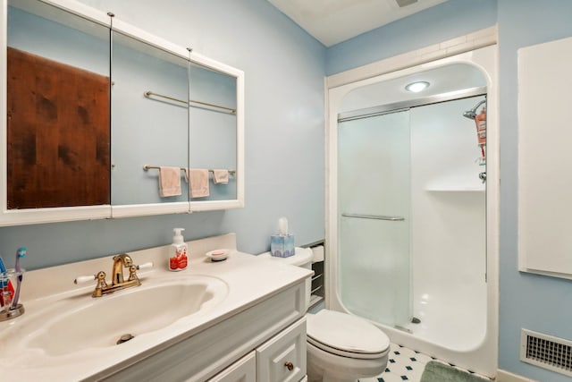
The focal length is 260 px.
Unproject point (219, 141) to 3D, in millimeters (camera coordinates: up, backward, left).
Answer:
(236, -1232, 319)

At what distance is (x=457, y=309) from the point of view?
2223 millimetres

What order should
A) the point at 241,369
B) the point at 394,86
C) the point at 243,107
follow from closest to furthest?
the point at 241,369 < the point at 243,107 < the point at 394,86

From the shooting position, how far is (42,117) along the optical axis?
2.43 feet

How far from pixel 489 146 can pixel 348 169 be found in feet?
3.07

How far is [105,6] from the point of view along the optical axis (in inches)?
36.2

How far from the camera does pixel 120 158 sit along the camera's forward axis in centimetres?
92

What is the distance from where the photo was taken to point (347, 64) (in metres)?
2.01

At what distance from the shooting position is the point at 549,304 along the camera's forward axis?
1305 mm

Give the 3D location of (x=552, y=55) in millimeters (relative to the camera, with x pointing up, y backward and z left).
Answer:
(665, -1268, -1315)

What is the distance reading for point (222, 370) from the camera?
0.73 metres

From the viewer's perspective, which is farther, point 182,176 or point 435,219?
point 435,219

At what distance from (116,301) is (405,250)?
190 centimetres

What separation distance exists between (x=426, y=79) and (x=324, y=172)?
3.49 feet

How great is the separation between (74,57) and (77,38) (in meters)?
0.06

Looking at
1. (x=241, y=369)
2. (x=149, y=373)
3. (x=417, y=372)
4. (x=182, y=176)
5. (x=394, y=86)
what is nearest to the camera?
(x=149, y=373)

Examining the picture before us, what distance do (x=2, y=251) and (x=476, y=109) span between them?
263 centimetres

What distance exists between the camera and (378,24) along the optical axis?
1817 millimetres

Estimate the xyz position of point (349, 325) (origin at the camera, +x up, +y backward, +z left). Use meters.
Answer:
(-0.72, -1.37, -0.34)

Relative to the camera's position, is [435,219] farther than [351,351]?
Yes

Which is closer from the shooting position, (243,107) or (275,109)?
(243,107)

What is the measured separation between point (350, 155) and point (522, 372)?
5.41 ft

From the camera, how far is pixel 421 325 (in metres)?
2.04
